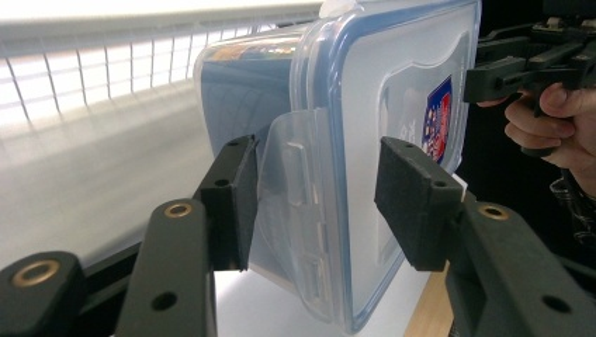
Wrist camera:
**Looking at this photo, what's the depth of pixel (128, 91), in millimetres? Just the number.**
355

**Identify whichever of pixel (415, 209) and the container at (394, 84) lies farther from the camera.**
container at (394, 84)

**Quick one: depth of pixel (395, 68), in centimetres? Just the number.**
14.6

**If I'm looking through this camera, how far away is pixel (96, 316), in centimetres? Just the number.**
6.1

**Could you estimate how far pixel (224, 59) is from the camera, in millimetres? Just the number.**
134

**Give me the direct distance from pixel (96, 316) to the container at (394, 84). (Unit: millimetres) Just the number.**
144

